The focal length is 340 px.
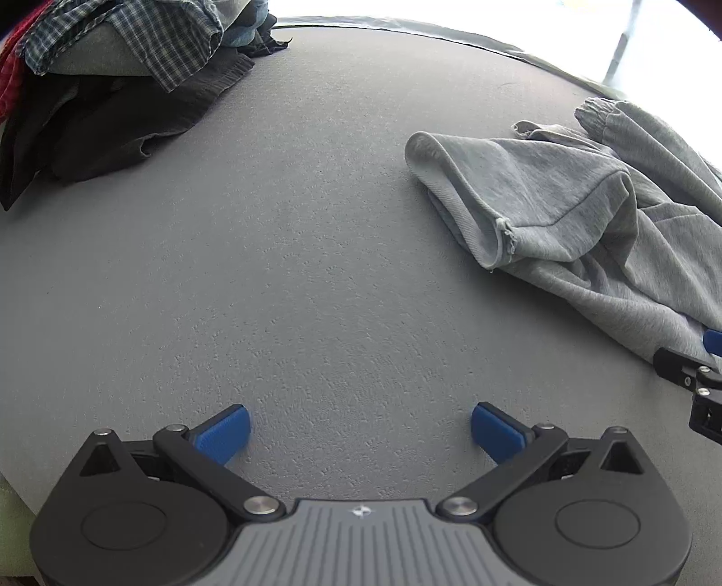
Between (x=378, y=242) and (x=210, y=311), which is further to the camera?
(x=378, y=242)

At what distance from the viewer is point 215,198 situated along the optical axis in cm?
21.2

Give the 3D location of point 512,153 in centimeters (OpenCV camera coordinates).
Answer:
(10.5, -12.1, 19.4)

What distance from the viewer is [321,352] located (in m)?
0.164

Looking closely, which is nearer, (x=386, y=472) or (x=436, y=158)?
(x=386, y=472)

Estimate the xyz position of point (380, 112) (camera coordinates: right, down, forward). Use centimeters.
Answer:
(1.8, -19.6, 26.2)

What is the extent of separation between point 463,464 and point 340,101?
1.041ft

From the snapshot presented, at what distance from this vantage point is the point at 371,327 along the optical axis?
170 mm

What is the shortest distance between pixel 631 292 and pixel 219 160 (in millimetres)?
328

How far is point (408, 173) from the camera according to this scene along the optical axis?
222 millimetres

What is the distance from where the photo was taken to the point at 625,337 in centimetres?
16.3

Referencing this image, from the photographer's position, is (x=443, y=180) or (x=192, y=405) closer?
(x=192, y=405)

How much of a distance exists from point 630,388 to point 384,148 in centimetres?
24.2

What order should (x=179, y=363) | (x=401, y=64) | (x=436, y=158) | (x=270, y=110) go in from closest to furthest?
(x=179, y=363), (x=436, y=158), (x=270, y=110), (x=401, y=64)

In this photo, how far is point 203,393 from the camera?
154 mm

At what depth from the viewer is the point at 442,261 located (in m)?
0.189

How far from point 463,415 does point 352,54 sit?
0.454 m

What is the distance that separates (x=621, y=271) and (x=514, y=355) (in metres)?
0.117

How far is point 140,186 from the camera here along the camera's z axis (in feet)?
0.736

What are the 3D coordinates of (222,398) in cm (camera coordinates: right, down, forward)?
(-6.7, 3.4, 15.3)

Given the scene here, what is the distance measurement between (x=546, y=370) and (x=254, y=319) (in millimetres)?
157

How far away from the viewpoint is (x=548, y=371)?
0.161m

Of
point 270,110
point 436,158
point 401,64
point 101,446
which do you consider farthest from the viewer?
point 401,64
